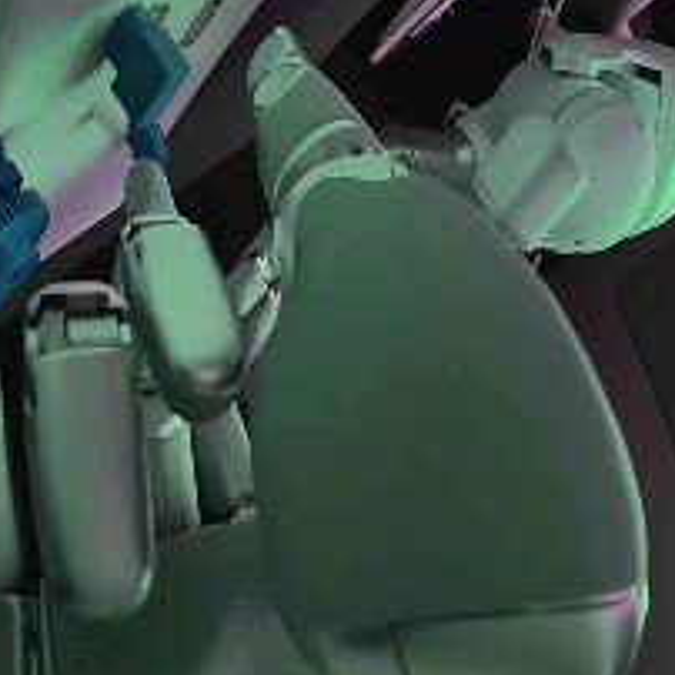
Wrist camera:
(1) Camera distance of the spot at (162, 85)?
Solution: 11.8 cm
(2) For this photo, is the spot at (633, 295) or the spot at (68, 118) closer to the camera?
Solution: the spot at (68, 118)
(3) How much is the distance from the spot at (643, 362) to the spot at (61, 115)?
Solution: 264.2 cm
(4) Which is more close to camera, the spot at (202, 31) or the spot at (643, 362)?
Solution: the spot at (202, 31)
